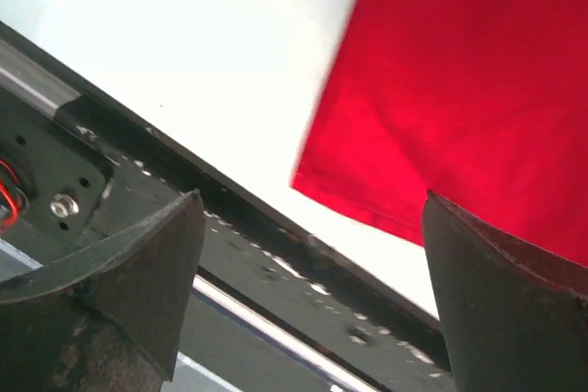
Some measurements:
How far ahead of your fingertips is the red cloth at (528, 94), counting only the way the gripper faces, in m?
About 0.054 m

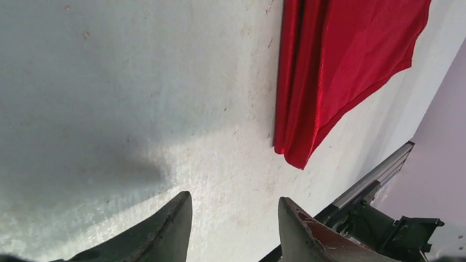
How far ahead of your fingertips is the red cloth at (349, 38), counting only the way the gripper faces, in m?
About 0.117 m

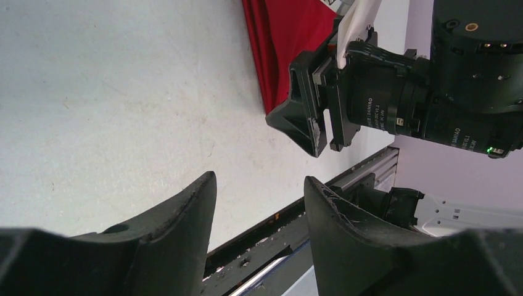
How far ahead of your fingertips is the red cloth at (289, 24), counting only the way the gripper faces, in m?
About 0.246 m

